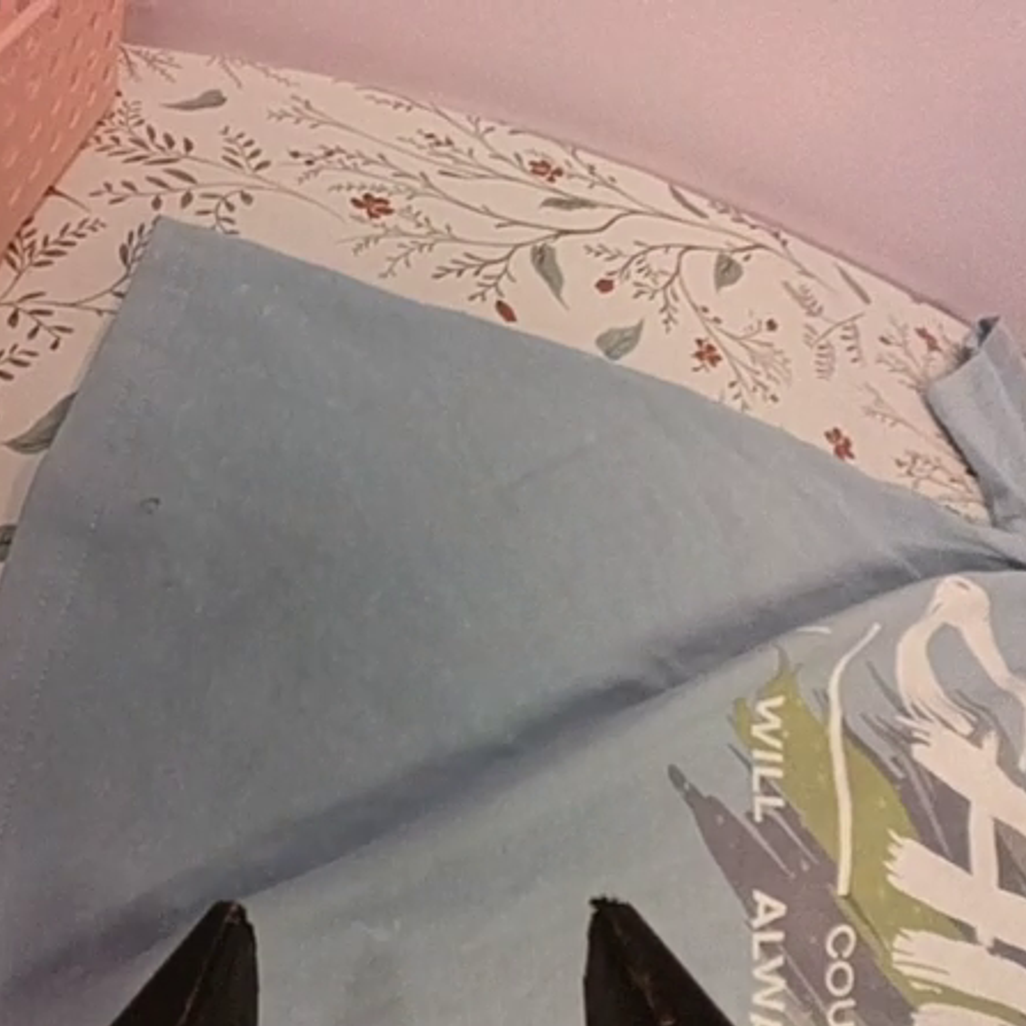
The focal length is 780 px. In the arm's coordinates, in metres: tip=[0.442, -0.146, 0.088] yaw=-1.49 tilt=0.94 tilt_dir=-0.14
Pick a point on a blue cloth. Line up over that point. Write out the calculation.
Blue cloth: at (416, 630)
Spot straight below the gripper: (317, 922)
Gap right in the image ≈ 0.024 m
Gap up in the image ≈ 0.076 m
Image right, in the arm's axes = (cos(yaw), sin(yaw)) = (cos(-1.49), sin(-1.49)) = (0.081, -0.997)
Image up, in the arm's axes = (-sin(yaw), cos(yaw)) = (0.997, 0.081)
Move = gap right × image right + gap up × image up = 0.024 × (0.081, -0.997) + 0.076 × (0.997, 0.081) = (0.078, -0.018) m
Goal = tip + move = (0.442, -0.146) + (0.078, -0.018) = (0.520, -0.164) m
Distance to move = √(0.078² + (-0.018)²) = 0.080 m
Lined up already (within 0.02 m)? 0.080 ≥ 0.02, so no
